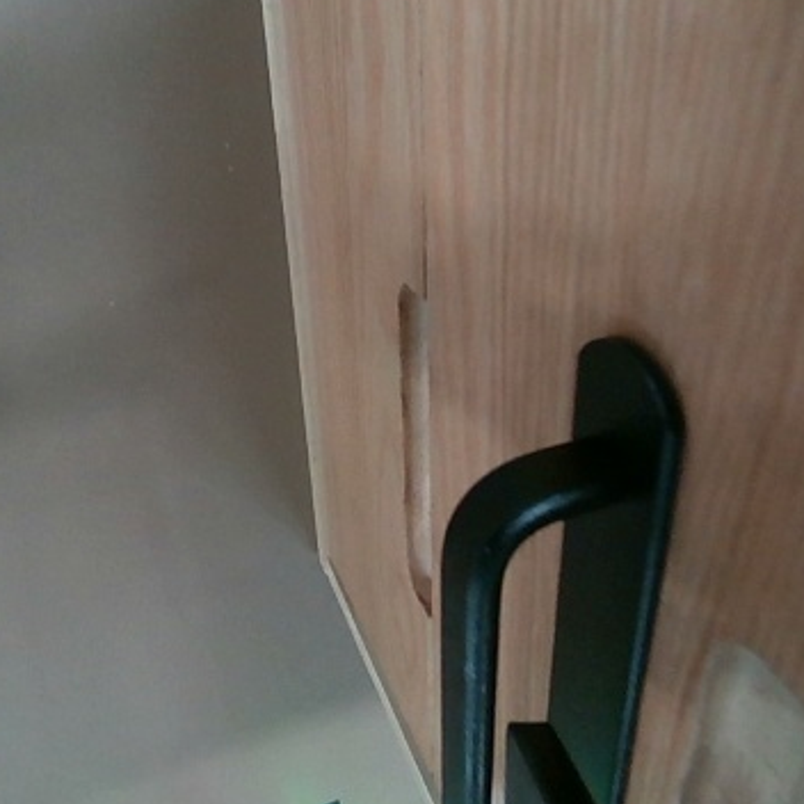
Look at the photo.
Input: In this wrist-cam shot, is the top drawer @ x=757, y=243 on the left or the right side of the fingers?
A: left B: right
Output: B: right
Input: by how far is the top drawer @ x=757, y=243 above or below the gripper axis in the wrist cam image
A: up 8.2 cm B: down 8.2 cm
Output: A: up 8.2 cm
